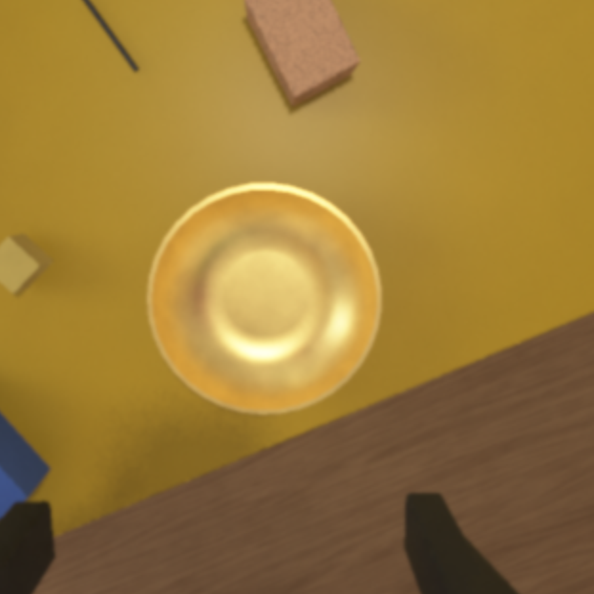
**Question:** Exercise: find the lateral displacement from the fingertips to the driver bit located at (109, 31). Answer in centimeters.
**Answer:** left by 10.0 cm

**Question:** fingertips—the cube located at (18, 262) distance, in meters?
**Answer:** around 0.346 m

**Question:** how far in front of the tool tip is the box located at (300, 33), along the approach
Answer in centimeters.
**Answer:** around 28.4 cm

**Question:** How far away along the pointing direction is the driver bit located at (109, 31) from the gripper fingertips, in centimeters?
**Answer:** around 32.6 cm

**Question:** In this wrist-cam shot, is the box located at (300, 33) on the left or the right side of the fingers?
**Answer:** right

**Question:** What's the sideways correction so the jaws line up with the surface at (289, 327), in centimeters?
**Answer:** right by 1.7 cm

